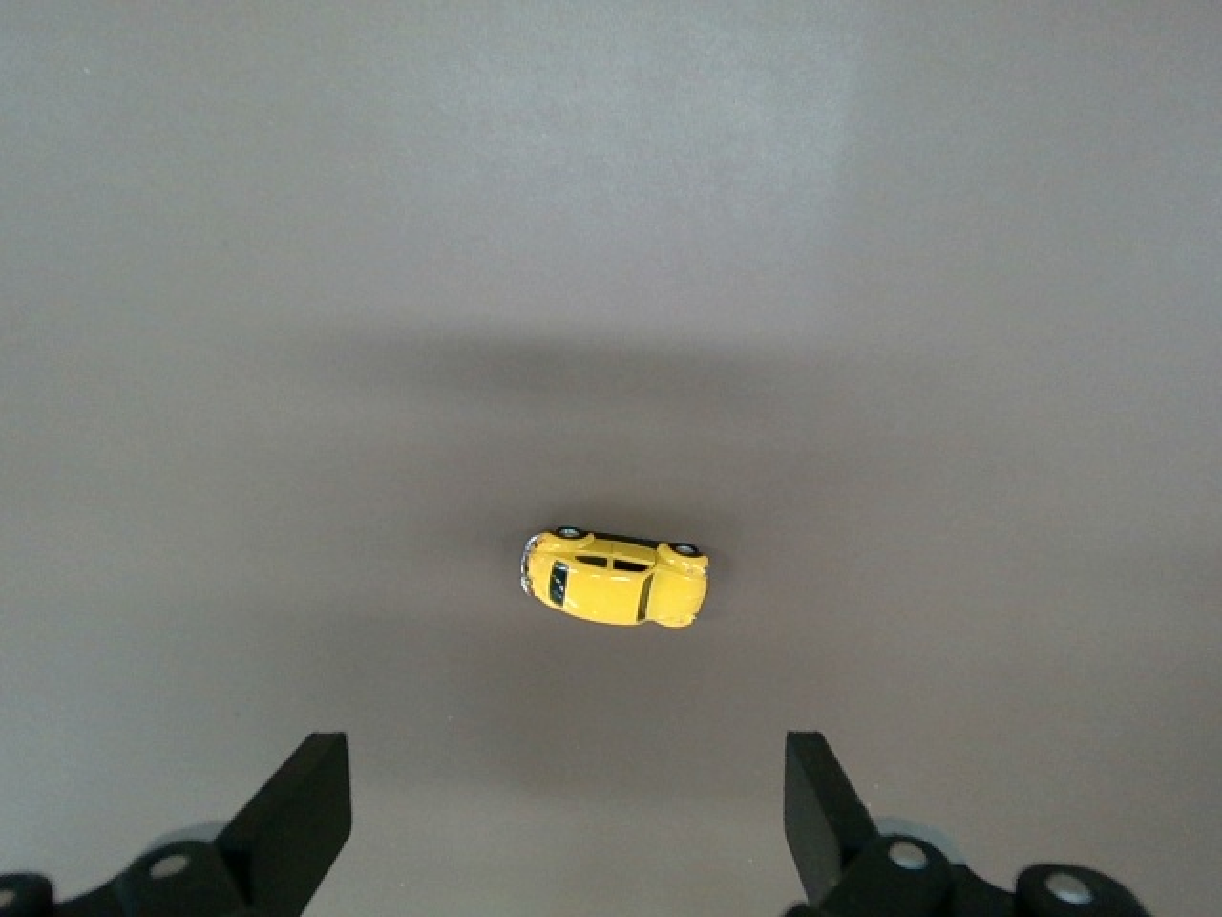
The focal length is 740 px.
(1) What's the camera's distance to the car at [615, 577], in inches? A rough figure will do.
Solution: Around 16 in
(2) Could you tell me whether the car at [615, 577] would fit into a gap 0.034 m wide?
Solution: No
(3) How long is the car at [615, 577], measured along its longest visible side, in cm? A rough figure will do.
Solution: Around 11 cm
